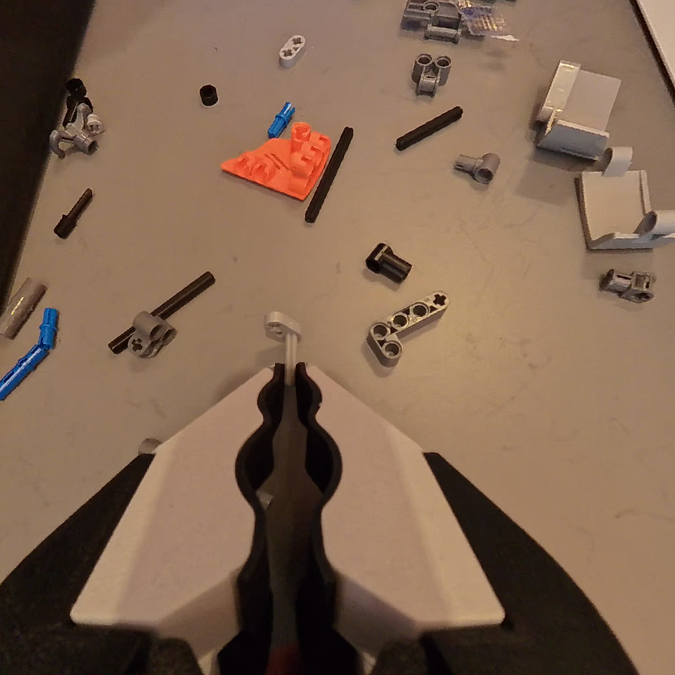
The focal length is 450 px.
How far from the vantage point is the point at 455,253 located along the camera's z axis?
18.5 cm

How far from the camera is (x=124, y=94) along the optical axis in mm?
214

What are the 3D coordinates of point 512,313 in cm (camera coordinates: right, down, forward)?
(6.2, -0.6, 17.5)

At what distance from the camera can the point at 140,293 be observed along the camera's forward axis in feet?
0.56

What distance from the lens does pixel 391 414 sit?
15.6 cm

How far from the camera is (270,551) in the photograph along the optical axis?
5.25 inches

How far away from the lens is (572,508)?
145mm

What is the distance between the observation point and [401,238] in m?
0.19

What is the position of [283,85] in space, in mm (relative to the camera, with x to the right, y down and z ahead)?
(-26, -109, 219)

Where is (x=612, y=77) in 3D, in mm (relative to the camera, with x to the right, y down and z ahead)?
(114, -106, 226)

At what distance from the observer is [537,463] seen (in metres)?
0.15

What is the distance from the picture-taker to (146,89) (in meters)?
0.22
